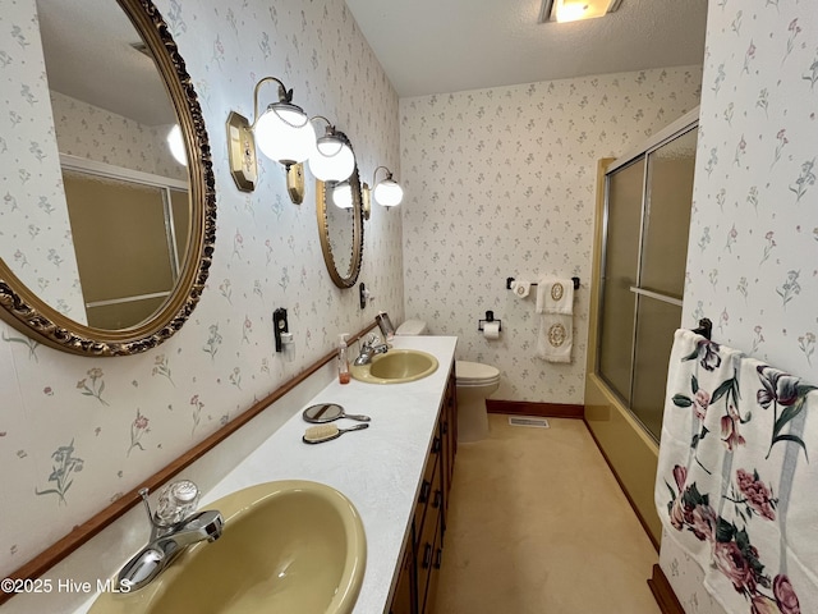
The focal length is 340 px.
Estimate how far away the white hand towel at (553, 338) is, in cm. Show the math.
Edge pixels: (555, 313), (555, 363)
True size ~ 37.3 cm
Size in the image = 363 - 313 = 50 px
Depth = focal length * true size / size in the image = 340 * 37.3 / 50 = 253.6 cm
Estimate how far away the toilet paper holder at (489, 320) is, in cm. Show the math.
Edge pixels: (478, 322), (501, 322)
True size ~ 18.8 cm
Size in the image = 501 - 478 = 23 px
Depth = focal length * true size / size in the image = 340 * 18.8 / 23 = 277.9 cm
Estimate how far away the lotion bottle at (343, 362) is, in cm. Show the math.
Edge pixels: (341, 334), (345, 384)
True size ~ 21.9 cm
Size in the image = sqrt((345 - 341)**2 + (384 - 334)**2) = 50 px
Depth = focal length * true size / size in the image = 340 * 21.9 / 50 = 148.9 cm
